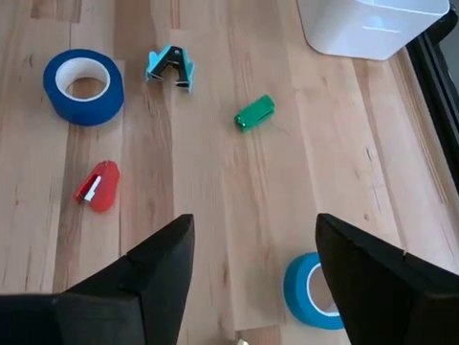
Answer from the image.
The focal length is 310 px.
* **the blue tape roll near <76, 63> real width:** 0.061m
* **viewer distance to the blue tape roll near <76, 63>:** 0.265m
